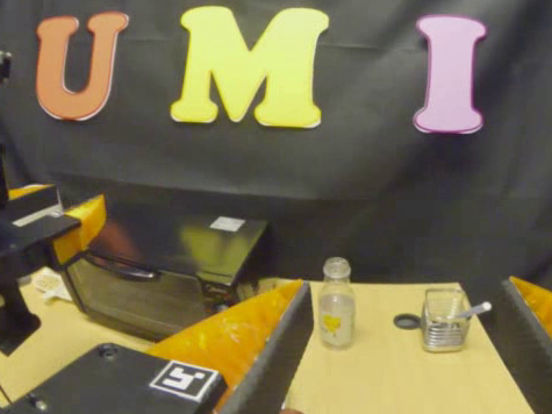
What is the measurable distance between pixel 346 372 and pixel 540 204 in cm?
63.8

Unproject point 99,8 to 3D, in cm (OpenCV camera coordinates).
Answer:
(-52.5, -53.2, 78.2)

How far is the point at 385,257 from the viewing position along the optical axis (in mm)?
864

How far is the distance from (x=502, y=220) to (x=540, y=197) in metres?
0.12

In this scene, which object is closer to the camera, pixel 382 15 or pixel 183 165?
pixel 382 15

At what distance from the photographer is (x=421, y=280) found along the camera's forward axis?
871 mm

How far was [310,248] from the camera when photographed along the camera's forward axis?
2.922 ft

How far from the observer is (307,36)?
0.73m

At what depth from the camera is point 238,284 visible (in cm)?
50.9

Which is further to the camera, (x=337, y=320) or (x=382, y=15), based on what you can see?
(x=382, y=15)

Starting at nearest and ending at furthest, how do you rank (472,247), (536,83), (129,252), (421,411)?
(421,411), (129,252), (536,83), (472,247)

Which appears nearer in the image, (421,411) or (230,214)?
(421,411)

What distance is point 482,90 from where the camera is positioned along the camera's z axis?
671 millimetres

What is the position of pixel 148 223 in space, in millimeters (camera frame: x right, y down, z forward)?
(-238, 42, 659)

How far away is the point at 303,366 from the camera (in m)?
0.56

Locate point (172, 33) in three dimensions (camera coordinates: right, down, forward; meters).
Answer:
(-0.275, -0.435, 0.775)

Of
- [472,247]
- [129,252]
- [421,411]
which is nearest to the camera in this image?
[421,411]

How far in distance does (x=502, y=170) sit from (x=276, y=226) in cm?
55.1

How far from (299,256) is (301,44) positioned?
1.820 feet

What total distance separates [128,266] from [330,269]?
303 mm

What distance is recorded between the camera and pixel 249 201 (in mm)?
876

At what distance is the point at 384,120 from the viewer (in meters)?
0.75

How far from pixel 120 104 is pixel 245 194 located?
414 mm
